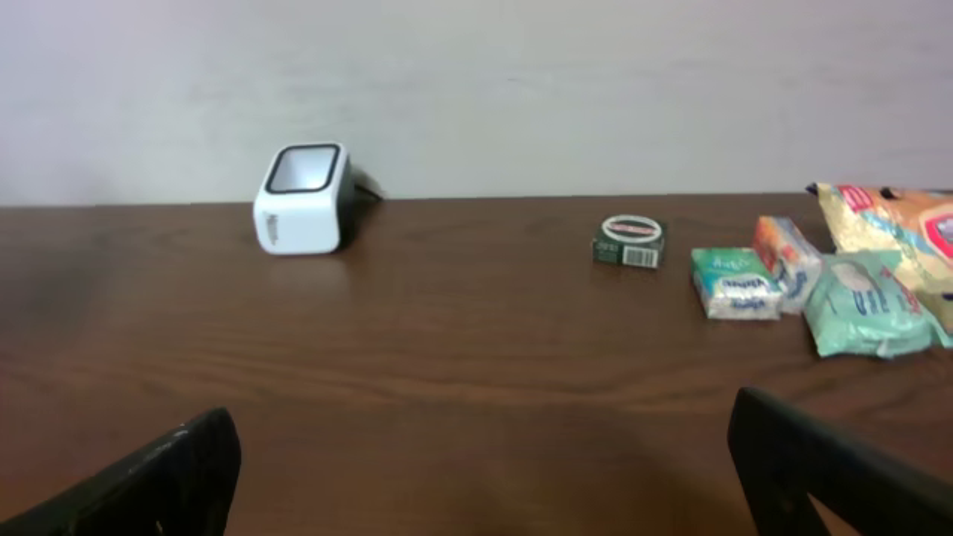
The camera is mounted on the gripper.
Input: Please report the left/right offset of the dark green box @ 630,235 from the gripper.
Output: 14.7 cm to the right.
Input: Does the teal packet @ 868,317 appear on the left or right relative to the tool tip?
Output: Right.
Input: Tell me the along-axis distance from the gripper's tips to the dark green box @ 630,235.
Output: 35.7 cm.
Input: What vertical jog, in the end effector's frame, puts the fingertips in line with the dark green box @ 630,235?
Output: 9.3 cm down.
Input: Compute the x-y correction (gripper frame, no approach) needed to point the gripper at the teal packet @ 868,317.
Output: 27.4 cm to the right, 9.9 cm down.
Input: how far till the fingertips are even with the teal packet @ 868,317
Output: 21.8 cm.
